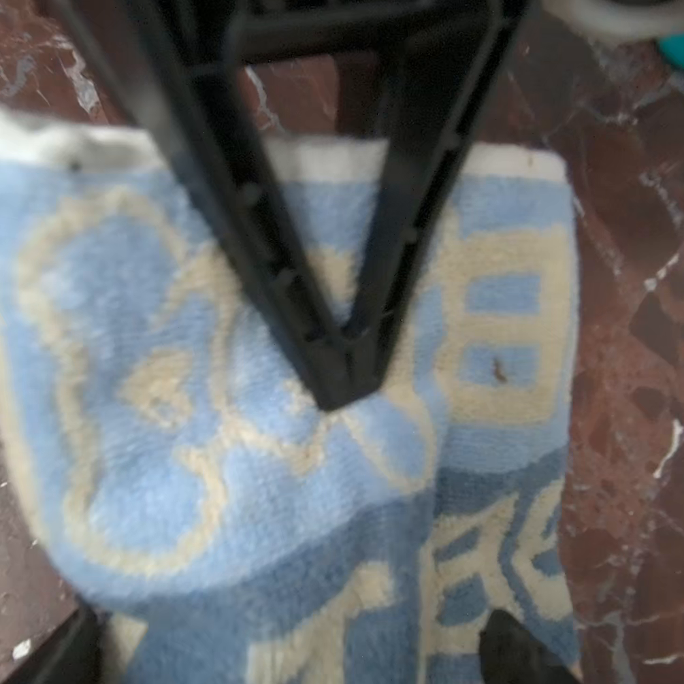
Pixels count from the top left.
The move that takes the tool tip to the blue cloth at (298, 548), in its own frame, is 0.003 m right, 0.024 m up and 0.003 m back.
